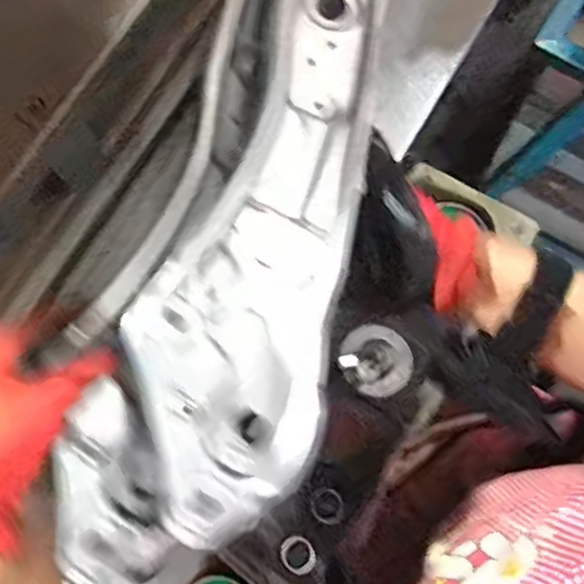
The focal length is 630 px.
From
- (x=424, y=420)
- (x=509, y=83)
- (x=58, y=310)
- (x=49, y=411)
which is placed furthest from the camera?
(x=509, y=83)

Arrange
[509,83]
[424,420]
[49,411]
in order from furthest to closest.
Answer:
[509,83], [424,420], [49,411]

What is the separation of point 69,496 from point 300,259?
0.622ft

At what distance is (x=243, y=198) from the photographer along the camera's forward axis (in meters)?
0.394

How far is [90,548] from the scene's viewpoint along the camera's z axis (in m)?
0.354

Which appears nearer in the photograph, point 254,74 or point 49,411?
point 49,411

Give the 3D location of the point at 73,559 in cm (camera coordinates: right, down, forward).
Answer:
(-11.9, 14.5, 34.9)

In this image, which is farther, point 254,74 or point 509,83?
point 509,83

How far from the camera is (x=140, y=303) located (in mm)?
361

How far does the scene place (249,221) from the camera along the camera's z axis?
39.1 cm

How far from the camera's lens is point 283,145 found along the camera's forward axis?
16.11 inches

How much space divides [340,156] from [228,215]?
0.086 meters

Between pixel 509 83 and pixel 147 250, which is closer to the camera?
pixel 147 250

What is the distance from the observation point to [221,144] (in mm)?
442

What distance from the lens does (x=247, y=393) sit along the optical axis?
365mm

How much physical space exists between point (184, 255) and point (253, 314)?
0.179 feet

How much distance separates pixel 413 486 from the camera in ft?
1.795

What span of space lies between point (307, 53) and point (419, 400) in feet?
1.154

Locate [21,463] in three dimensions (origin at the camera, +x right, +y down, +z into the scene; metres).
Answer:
(-0.129, 0.082, 0.301)

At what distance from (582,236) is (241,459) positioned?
1.373m

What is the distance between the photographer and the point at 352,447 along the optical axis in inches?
24.35

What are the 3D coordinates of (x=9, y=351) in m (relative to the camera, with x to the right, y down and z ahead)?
(-0.155, 0.032, 0.341)
